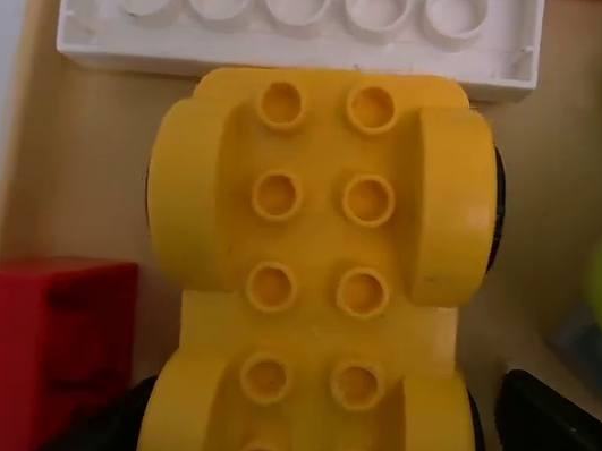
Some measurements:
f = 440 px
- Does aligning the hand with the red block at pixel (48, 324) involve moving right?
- No.
